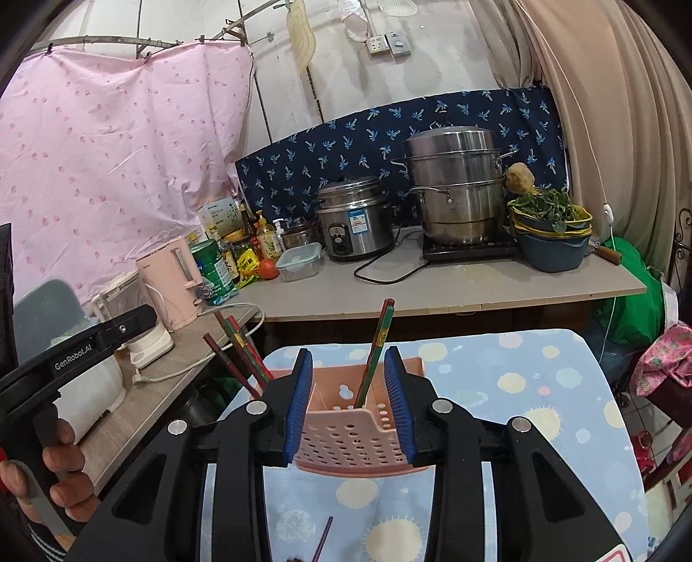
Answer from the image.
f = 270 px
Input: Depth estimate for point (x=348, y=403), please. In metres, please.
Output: 0.304 metres
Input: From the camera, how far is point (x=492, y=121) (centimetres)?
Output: 75.2 centimetres
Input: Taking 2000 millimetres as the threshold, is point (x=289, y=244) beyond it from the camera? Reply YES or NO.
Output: NO
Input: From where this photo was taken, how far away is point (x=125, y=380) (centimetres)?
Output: 47.0 centimetres
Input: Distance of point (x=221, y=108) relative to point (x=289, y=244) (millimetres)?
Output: 737 millimetres
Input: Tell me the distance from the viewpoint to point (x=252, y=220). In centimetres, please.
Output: 113.1 centimetres
